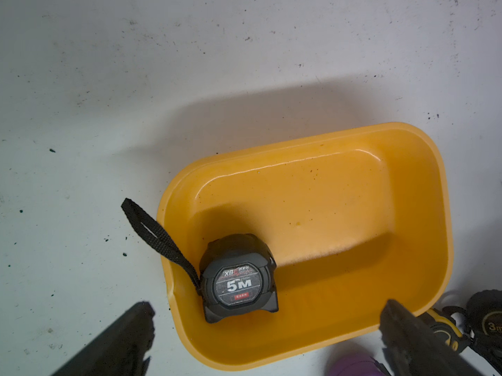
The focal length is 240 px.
Find the gripper displacement, left-right and up-down in the camera view, that aligns it with the purple tape measure at <356, 374>.
Right: 0.099 m; down: 0.212 m.

Tell me the distance from the viewpoint to the purple tape measure at <356, 374>.
0.261 m.

how far is the black strap at <146, 227> away from the gripper tips
0.116 m.

